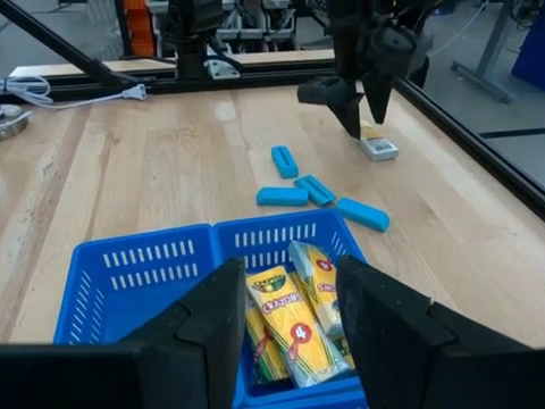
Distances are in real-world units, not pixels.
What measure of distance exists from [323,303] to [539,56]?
3.540m

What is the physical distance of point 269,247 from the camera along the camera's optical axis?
0.337m

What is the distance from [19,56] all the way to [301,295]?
3.517 m

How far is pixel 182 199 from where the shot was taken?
43.2 centimetres

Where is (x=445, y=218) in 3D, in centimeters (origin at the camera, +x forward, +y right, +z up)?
(41.8, 19.3, -1.6)

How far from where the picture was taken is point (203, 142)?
0.533 metres

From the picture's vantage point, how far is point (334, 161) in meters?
0.504

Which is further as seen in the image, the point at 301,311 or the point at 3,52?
the point at 3,52

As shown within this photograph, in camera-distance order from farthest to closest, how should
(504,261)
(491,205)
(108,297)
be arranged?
(491,205) > (504,261) > (108,297)

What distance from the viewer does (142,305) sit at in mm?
315

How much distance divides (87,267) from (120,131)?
31.7cm

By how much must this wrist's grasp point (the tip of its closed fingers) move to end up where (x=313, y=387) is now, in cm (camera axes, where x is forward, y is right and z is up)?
(10.8, 1.9, -9.0)

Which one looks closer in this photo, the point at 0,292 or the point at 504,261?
the point at 0,292

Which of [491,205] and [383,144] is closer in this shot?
[491,205]

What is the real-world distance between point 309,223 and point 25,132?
0.482 m

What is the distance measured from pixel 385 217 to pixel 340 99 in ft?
0.487

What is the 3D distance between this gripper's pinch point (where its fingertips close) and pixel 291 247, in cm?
22.1

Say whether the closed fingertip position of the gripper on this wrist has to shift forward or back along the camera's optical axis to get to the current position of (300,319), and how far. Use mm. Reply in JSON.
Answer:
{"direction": "forward", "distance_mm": 155}

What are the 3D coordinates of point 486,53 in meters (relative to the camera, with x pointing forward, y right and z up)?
(2.920, 1.661, 1.172)

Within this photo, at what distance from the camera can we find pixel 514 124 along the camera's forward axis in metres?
2.462

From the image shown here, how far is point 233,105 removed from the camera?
63.4cm

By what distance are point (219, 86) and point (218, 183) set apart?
0.961ft

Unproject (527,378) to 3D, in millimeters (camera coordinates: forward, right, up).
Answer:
(41, 28, -19)

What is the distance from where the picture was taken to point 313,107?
63.8 centimetres

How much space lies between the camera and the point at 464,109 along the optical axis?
2619 millimetres

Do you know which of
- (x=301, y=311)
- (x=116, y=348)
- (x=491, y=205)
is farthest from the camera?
(x=491, y=205)

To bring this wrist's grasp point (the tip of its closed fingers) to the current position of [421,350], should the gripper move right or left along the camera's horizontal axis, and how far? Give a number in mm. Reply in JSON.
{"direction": "right", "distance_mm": 20}
